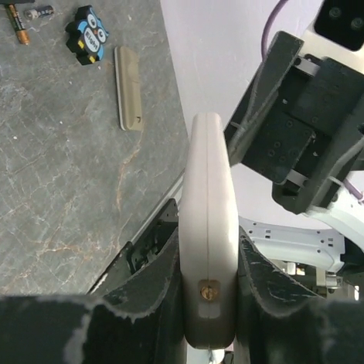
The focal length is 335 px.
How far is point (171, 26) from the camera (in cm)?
72.9
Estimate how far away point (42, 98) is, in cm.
38.4
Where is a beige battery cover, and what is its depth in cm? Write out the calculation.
Position in the image: (130, 87)
Edge pixels: (125, 46), (132, 131)
Span in pixels = √((132 − 125)² + (131 − 46)²) = 85 px
Real span ≈ 13.3 cm
Distance = focal length × real span ÷ span in pixels = 335 × 13.3 ÷ 85 = 52.4 cm
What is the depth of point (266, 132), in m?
0.260
